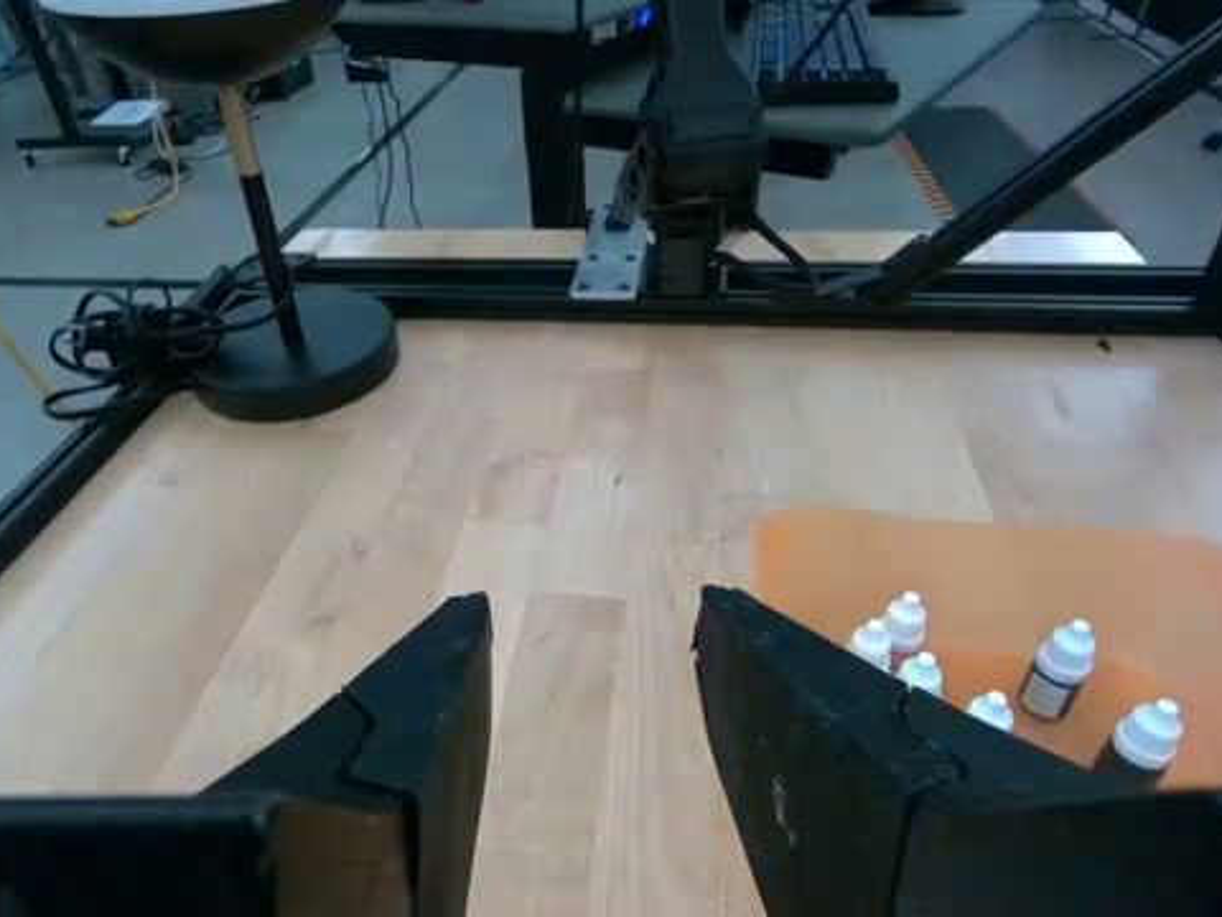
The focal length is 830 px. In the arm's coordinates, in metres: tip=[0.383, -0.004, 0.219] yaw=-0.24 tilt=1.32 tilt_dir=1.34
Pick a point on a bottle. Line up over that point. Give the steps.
Bottle: pixel (1060, 666)
Where the gripper would land: below the image
Gap right in the image ≈ 0.197 m
Gap up in the image ≈ 0.141 m
Image right, in the arm's axes = (cos(yaw), sin(yaw)) = (cos(-0.24), sin(-0.24)) = (0.971, -0.238)
Image up, in the arm's axes = (-sin(yaw), cos(yaw)) = (0.238, 0.971)
Move = gap right × image right + gap up × image up = 0.197 × (0.971, -0.238) + 0.141 × (0.238, 0.971) = (0.225, 0.090) m
New position = tip + move = (0.383, -0.004) + (0.225, 0.090) = (0.608, 0.086) m
Distance to move = √(0.225² + 0.090²) = 0.242 m
Lined up already (within 0.02 m)? 0.242 ≥ 0.02, so no
